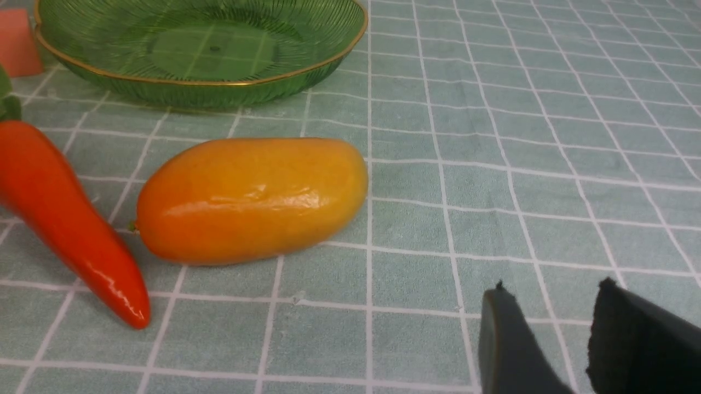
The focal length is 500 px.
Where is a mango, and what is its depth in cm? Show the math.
Pixel: (247, 198)
Edges: (137, 203), (364, 199)
Size in pixels = √((364 - 137)² + (203 - 199)²) = 227 px
True size ≈ 11.2 cm
Depth = focal length · true size / size in pixels = 500 · 11.2 / 227 = 24.7 cm
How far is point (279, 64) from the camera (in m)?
0.423
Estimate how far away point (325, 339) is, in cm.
23.5
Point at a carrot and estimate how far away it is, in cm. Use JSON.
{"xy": [42, 195], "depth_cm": 24.3}
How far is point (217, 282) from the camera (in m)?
0.253
